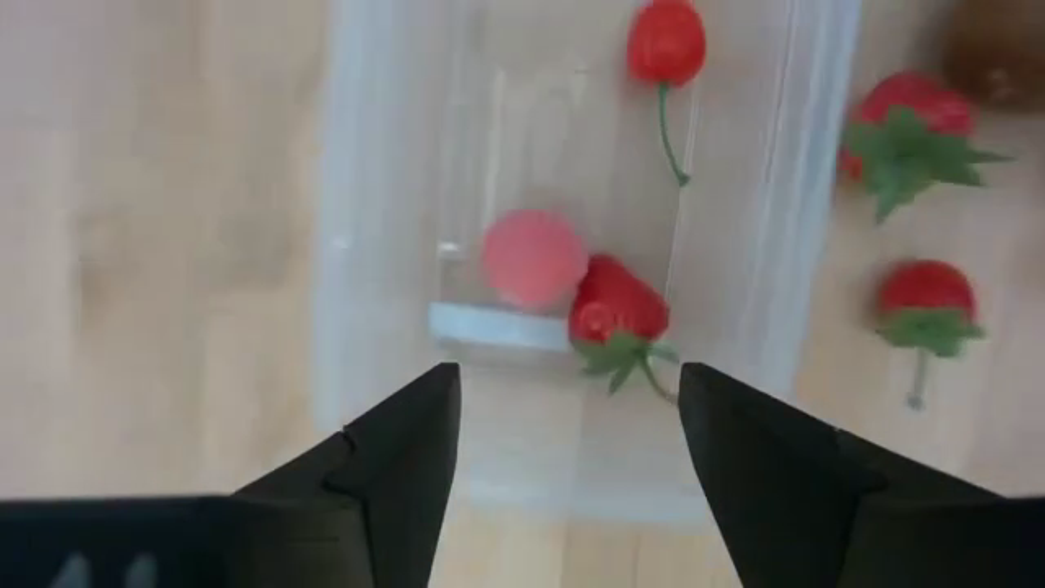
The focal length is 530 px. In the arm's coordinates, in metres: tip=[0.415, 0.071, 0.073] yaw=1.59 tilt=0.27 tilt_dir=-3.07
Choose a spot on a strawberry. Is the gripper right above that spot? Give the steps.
Strawberry: pixel (618, 306)
Where the gripper would land: (559, 335)
Gap right in the image ≈ 0.016 m
Gap up in the image ≈ 0.013 m
Image right, in the arm's axes = (cos(yaw), sin(yaw)) = (cos(1.59), sin(1.59)) = (-0.019, 1.000)
Image up, in the arm's axes = (-sin(yaw), cos(yaw)) = (-1.000, -0.019)
Move = gap right × image right + gap up × image up = 0.016 × (-0.019, 1.000) + 0.013 × (-1.000, -0.019) = (-0.013, 0.016) m
New position = tip + move = (0.415, 0.071) + (-0.013, 0.016) = (0.402, 0.087) m
Length of the move = √((-0.013)² + 0.016²) = 0.021 m
Lined up (within 0.02 m)? 0.021 ≥ 0.02, so no
